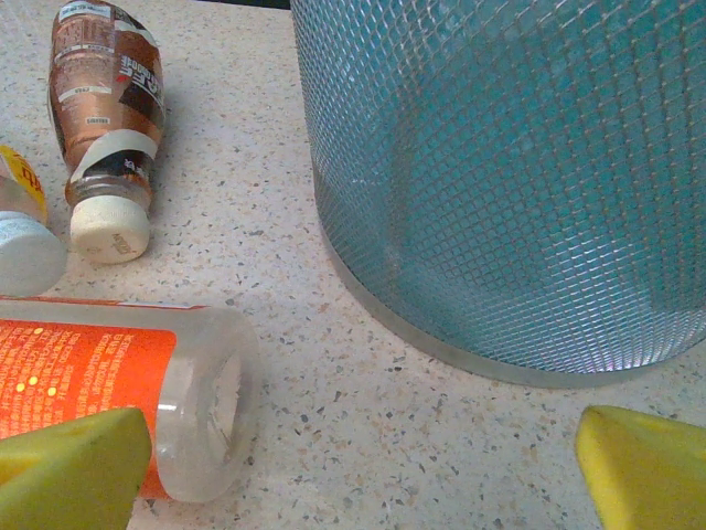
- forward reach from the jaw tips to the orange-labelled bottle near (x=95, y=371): 0.020m
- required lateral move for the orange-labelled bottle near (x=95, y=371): left
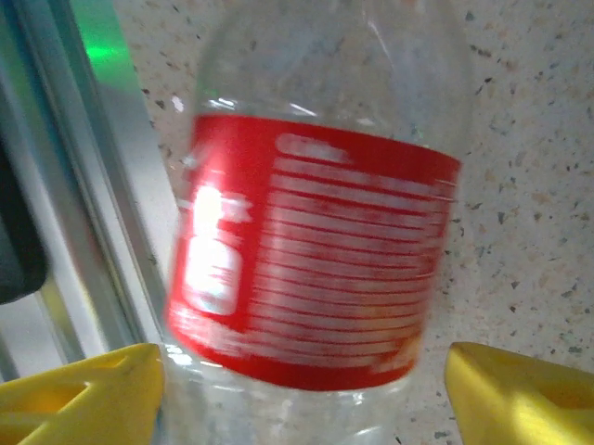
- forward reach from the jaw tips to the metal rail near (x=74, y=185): 0.058m
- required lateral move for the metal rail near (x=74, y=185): left
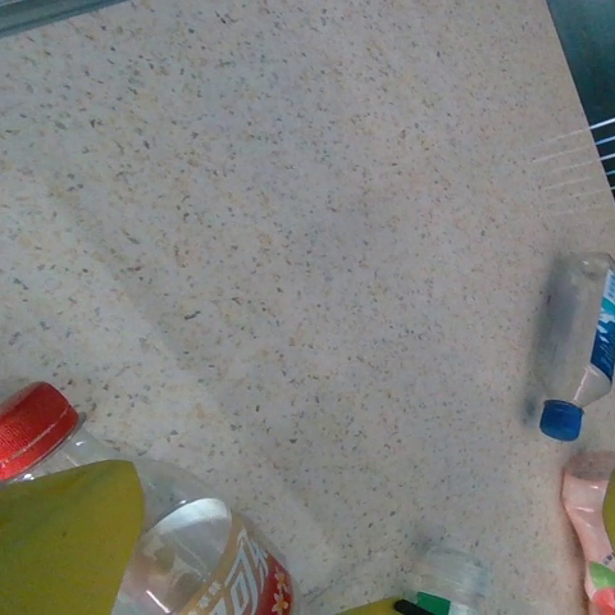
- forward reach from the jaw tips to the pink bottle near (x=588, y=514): 0.234m
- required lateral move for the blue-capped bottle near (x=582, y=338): right
